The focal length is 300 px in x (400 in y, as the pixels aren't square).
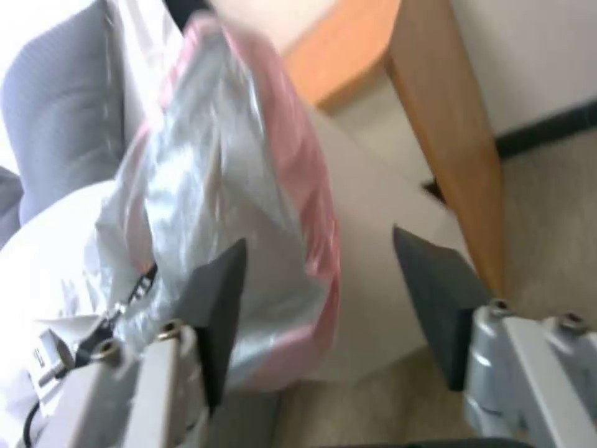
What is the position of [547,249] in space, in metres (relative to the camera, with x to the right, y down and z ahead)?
(0.460, 0.034, 0.550)

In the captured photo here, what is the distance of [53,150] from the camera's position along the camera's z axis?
0.601 m

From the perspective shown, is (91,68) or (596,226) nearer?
(596,226)

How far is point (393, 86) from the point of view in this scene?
1.180ft

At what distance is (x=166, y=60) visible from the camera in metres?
0.699

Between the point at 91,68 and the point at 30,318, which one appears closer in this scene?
the point at 30,318

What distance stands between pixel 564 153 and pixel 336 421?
636mm

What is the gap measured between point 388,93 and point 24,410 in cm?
55.2

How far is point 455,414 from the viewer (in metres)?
0.512

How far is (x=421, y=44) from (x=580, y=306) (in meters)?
0.405

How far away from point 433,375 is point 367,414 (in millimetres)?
146

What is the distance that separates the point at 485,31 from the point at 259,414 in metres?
0.756

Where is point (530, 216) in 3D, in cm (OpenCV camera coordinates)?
(46.6, -1.2, 59.9)

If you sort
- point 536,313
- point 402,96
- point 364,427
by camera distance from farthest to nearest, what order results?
point 364,427 → point 536,313 → point 402,96

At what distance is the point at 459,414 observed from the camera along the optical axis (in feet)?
1.669

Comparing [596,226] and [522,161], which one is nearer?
[596,226]

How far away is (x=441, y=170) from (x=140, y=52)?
2.151ft

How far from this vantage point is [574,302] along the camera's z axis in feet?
1.590

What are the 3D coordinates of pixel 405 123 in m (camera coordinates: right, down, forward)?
(0.136, -0.097, 0.384)

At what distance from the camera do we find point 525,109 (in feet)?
2.039

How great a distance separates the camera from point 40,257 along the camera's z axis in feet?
1.337

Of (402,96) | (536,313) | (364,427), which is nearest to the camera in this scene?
(402,96)

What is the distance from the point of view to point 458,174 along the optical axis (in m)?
0.466
